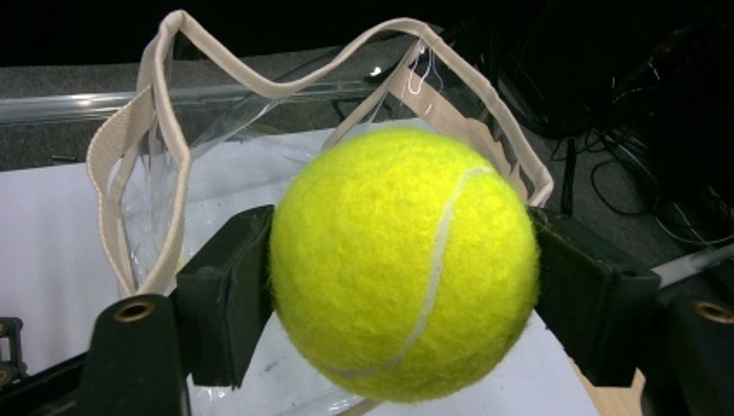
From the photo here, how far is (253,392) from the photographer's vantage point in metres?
0.292

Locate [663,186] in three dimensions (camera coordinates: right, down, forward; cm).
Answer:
(111.2, -7.8, 139.5)

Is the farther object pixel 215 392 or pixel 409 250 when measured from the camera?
pixel 215 392

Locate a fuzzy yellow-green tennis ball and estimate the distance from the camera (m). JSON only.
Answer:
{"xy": [404, 264], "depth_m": 0.069}

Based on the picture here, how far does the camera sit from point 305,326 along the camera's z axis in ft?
0.258

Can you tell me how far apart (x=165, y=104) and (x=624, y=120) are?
1930mm

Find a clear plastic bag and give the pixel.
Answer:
(217, 148)

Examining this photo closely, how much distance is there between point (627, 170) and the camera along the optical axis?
5.079ft

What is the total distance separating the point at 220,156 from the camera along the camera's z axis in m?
0.382

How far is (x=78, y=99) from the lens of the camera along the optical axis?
3.449 ft

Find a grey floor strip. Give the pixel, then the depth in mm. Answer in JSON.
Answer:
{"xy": [78, 82], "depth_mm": 1100}

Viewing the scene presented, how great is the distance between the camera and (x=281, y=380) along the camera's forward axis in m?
0.301

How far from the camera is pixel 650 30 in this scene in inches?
44.91

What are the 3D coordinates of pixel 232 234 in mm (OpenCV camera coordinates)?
(-29, 6, 82)

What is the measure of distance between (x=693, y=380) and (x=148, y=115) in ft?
0.803

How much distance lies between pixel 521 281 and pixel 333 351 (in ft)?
0.134

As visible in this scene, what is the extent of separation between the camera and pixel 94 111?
42.11 inches

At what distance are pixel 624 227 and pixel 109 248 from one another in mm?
1633

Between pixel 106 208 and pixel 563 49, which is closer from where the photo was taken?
pixel 106 208

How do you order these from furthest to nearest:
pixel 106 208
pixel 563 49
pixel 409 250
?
pixel 563 49
pixel 106 208
pixel 409 250
